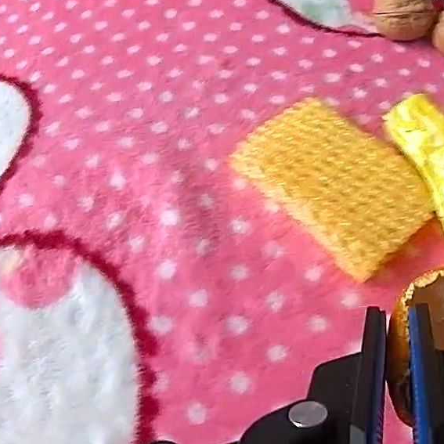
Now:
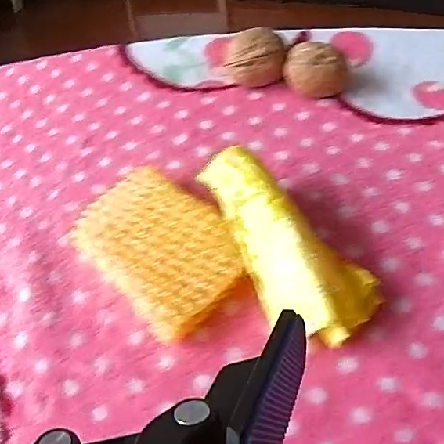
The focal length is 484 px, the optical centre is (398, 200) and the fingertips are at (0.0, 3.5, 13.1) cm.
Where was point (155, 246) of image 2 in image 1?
[339, 181]
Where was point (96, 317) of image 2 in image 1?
[264, 249]
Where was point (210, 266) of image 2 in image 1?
[401, 207]
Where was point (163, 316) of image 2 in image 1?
[358, 252]
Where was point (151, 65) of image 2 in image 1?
out of view
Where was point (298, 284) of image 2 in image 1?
out of view
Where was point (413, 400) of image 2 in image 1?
out of view
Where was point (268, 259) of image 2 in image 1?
out of view
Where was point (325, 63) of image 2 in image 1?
out of view
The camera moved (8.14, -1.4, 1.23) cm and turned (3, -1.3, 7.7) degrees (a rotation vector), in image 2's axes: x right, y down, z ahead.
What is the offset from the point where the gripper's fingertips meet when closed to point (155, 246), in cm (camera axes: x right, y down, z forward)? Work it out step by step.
Match in image 1: (339, 181)
Lens distortion: too large to triangulate
Depth by eye ≈ 18.2 cm
Right of the camera ≈ -10.1 cm
Down from the camera ≈ 1.9 cm
Offset = (right, down, depth) − fingertips = (-10.1, 1.9, 18.2) − (0.0, 3.5, 13.1) = (-10.1, -1.6, 5.1) cm
Would closing now pinch that exact spot? no
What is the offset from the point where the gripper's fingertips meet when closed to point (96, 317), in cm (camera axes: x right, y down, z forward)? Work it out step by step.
Match in image 1: (264, 249)
Lens distortion: too large to triangulate
Depth by eye ≈ 16.8 cm
Right of the camera ≈ -12.5 cm
Down from the camera ≈ 4.9 cm
Offset = (right, down, depth) − fingertips = (-12.5, 4.9, 16.8) − (0.0, 3.5, 13.1) = (-12.5, 1.4, 3.7) cm
Would closing now pinch that exact spot? no
